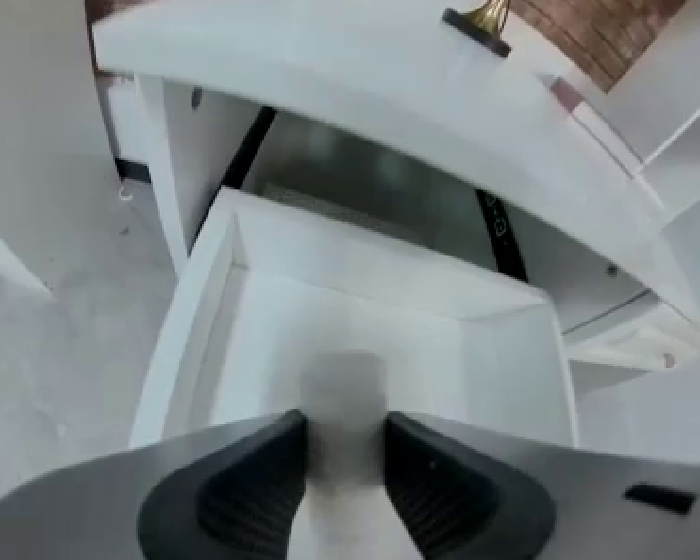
hey which is further back, the surface at (153, 334) or the surface at (453, 206)
Reply in plain English.
Between the surface at (153, 334) and the surface at (453, 206), the greater distance from the camera belongs to the surface at (153, 334).

Looking at this photo, is the surface at (104, 246) farther from the camera than the surface at (183, 332)?
yes

What's the camera's distance to the surface at (550, 63)? Give it in centimetres. Reply in plain English.
The surface at (550, 63) lies at roughly 46 centimeters from the camera.

